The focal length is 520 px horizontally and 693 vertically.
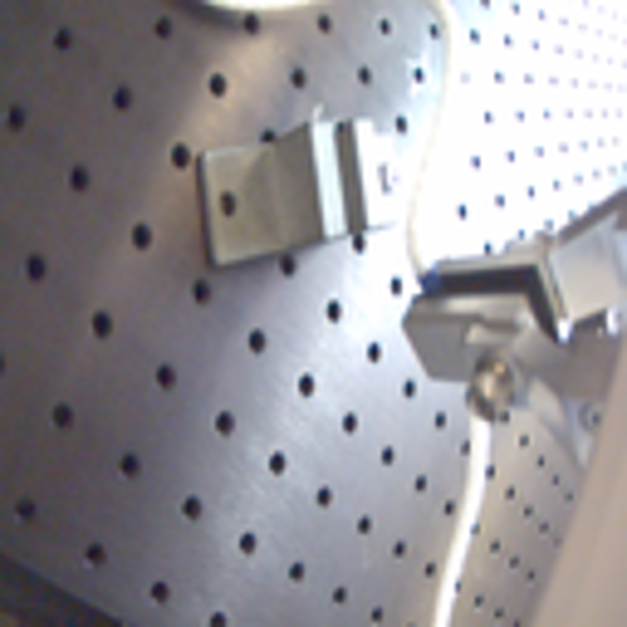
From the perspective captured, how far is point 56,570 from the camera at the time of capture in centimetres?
13.7

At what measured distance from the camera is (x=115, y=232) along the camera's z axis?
15.0 cm

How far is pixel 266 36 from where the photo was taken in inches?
7.11

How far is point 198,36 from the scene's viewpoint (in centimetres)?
16.5

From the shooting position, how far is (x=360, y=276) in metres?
0.206

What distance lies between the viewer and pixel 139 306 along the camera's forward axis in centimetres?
15.4

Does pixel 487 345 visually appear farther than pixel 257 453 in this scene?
No

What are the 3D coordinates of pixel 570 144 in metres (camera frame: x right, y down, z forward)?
(0.173, -0.089, 0.318)

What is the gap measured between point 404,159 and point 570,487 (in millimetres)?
216

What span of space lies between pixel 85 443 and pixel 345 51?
150mm

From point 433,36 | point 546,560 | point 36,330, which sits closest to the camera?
point 36,330

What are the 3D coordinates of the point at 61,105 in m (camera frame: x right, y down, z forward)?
(-0.078, -0.048, 0.138)

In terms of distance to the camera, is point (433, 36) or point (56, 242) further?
point (433, 36)

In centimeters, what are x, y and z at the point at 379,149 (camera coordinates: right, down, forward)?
(2.5, -5.2, 20.9)

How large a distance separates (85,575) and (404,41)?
209 millimetres

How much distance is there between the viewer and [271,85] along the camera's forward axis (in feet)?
0.598

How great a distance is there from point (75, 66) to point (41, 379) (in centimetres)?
7.3

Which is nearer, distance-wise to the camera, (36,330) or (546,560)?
(36,330)

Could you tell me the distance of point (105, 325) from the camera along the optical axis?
161 millimetres

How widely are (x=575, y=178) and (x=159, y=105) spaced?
292 millimetres

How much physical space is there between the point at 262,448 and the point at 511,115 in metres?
0.203

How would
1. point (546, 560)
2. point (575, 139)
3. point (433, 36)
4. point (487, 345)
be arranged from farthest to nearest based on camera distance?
1. point (575, 139)
2. point (546, 560)
3. point (433, 36)
4. point (487, 345)

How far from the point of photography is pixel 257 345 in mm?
194
